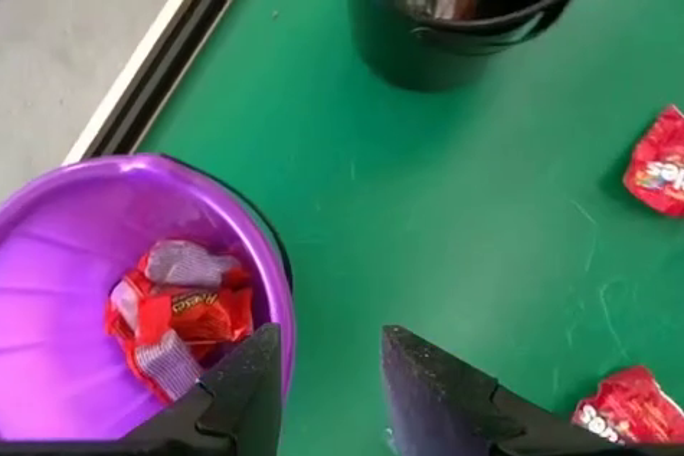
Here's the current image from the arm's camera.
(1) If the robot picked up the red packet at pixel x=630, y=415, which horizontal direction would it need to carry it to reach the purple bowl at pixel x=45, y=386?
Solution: Left
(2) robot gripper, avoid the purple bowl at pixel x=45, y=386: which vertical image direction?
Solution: Up
